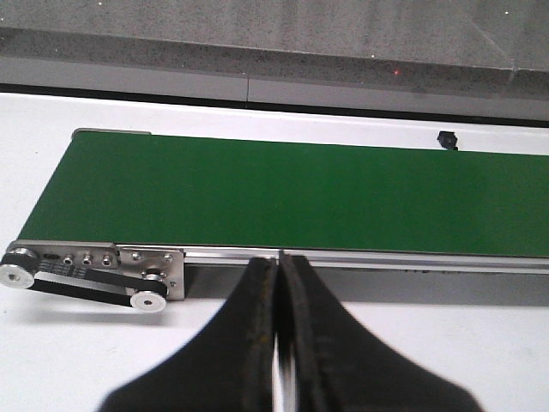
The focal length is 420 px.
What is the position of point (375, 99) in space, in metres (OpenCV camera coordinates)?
(0.151, -0.131, 0.636)

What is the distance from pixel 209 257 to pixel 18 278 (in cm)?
14.2

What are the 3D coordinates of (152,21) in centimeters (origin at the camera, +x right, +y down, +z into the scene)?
(-17.5, -23.5, 60.2)

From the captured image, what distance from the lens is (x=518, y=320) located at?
39.6 cm

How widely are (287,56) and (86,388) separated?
1.474 ft

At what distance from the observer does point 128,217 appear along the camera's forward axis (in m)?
0.35

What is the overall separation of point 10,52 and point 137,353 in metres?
0.46

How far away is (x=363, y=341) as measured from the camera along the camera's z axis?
75mm

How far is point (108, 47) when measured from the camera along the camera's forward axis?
0.57 metres

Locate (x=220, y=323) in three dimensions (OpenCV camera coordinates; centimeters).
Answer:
(-1.0, 2.6, 8.1)

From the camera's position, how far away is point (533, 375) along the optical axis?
356mm

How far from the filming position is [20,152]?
1.678ft

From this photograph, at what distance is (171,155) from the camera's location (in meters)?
0.42

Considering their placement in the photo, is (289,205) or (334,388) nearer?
(334,388)

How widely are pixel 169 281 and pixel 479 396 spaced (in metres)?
0.27

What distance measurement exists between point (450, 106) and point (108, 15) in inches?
20.62

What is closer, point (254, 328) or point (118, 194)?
point (254, 328)

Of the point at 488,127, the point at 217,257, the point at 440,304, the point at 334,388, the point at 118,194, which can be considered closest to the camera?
the point at 334,388

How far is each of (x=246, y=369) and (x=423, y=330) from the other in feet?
1.17

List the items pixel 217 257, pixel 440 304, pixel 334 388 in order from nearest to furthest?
pixel 334 388 → pixel 217 257 → pixel 440 304

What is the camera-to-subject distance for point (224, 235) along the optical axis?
0.35 metres

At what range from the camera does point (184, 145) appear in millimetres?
437
